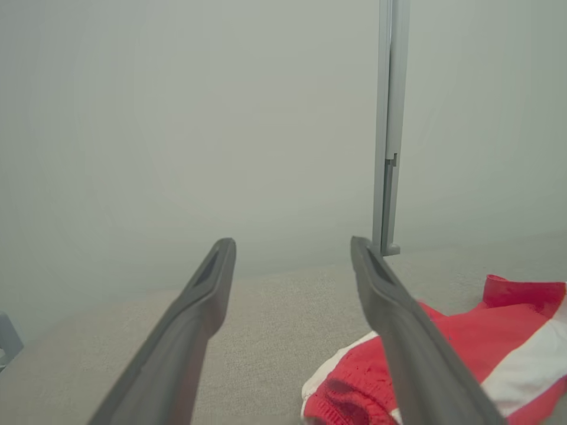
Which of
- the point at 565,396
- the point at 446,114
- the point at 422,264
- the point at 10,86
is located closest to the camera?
the point at 565,396

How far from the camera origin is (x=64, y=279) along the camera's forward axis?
69.7 cm

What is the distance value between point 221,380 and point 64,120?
2.039 feet

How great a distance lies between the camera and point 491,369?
0.722 ft

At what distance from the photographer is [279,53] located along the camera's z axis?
0.647 metres

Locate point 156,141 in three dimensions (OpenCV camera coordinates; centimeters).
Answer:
(-28.0, -15.7, 65.2)

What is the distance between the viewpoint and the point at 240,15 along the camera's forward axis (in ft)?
2.018

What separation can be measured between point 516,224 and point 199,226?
3.166 ft

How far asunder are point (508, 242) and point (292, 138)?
1.658 feet

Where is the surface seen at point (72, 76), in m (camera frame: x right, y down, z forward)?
(-0.422, -0.273, 0.591)

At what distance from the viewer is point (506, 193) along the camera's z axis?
0.839m

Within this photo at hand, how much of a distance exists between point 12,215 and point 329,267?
2.283ft

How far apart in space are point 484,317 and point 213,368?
282mm

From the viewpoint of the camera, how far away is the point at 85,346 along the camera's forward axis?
36.2 cm

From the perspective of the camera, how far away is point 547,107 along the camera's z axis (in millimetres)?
775

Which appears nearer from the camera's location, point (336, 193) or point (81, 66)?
point (81, 66)

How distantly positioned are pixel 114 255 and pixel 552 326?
0.804 m

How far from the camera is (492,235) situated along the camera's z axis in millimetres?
874

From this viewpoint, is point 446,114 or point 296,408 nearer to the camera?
point 296,408

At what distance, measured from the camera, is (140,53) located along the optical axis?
60.3 cm

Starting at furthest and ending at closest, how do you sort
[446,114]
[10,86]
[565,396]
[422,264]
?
[446,114], [10,86], [422,264], [565,396]

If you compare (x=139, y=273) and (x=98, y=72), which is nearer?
(x=98, y=72)

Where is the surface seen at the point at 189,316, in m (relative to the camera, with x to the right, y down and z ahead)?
(-0.024, 0.026, 0.072)
